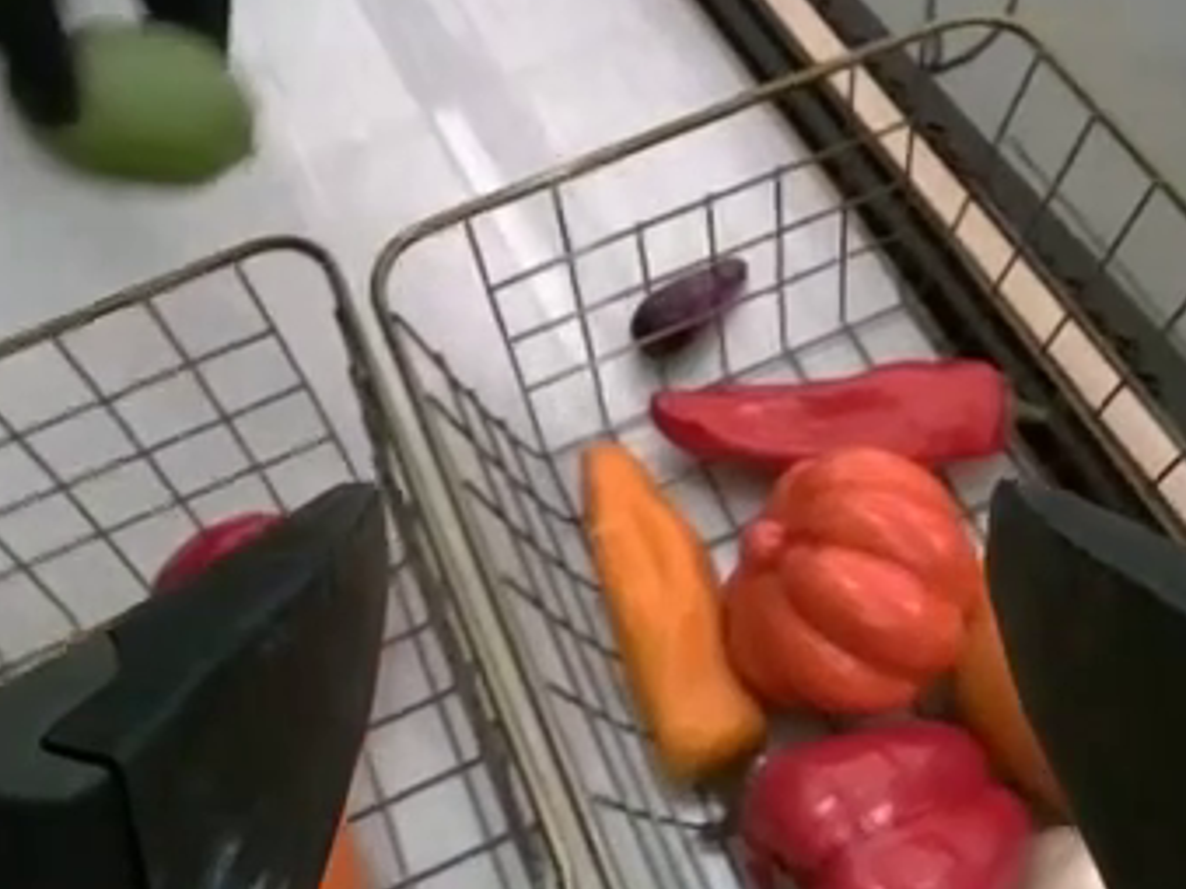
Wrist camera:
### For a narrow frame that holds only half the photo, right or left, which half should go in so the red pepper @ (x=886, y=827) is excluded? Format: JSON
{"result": "left"}

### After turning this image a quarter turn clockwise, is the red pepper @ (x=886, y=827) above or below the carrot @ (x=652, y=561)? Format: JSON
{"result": "below"}

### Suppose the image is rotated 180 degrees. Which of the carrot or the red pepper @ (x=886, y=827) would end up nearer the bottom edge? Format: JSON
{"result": "the carrot"}

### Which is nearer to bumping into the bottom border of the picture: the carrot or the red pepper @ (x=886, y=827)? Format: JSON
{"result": "the red pepper"}

